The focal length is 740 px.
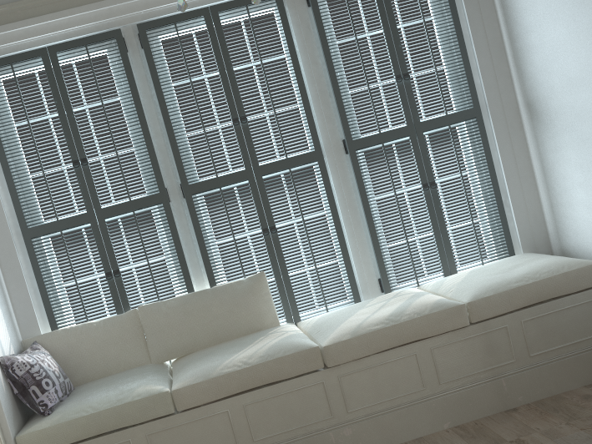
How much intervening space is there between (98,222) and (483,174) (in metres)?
2.38

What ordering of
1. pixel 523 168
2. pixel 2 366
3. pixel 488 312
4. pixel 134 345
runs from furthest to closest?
pixel 523 168 → pixel 134 345 → pixel 488 312 → pixel 2 366

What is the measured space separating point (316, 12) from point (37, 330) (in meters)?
2.48

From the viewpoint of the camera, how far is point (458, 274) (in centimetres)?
445

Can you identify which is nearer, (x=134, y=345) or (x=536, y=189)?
(x=134, y=345)

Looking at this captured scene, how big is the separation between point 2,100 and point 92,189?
2.30ft

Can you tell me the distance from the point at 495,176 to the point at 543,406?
1479mm

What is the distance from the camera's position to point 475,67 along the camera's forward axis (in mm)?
4677

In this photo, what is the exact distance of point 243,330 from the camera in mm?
4255

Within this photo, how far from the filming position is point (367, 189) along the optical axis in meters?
4.52

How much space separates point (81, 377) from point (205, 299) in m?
0.83

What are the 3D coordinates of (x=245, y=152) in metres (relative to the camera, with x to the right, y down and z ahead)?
(-0.30, -0.41, 4.38)

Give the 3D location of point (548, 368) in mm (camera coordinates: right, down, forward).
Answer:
(1321, 771, 3936)

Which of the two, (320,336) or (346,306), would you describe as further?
(346,306)

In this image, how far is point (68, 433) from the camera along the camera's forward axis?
11.5 feet

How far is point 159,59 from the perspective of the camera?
4357 millimetres

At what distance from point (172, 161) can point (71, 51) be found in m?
0.85

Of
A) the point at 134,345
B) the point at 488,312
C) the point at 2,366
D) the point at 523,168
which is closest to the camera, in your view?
the point at 2,366

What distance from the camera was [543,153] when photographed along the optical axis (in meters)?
4.52

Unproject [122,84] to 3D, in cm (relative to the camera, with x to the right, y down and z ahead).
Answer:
(-100, -79, 427)

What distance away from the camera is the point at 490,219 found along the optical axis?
15.3 ft

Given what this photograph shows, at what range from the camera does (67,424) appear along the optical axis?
351 centimetres

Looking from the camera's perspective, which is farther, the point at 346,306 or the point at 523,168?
the point at 523,168
